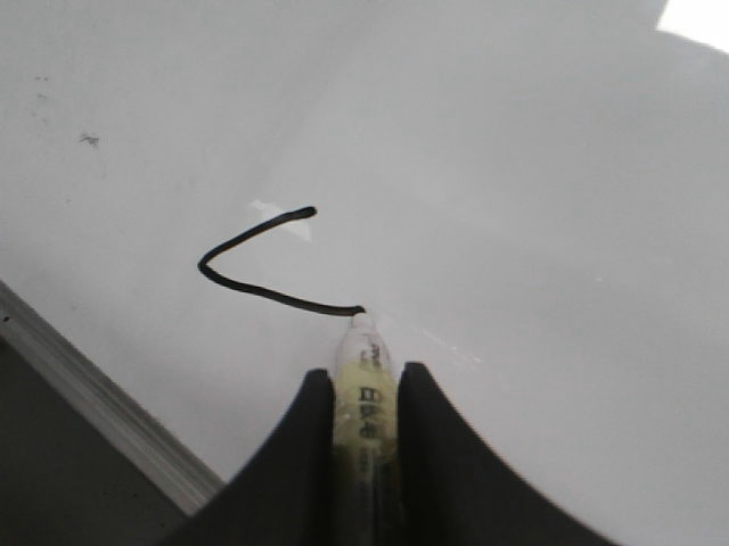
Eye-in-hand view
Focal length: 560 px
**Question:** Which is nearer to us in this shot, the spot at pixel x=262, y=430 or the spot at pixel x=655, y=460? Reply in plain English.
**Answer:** The spot at pixel x=655, y=460 is closer to the camera.

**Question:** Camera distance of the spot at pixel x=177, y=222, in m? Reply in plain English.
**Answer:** The camera is 0.213 m from the spot at pixel x=177, y=222.

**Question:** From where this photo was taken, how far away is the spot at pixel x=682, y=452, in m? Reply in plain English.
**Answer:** 0.154 m from the camera.

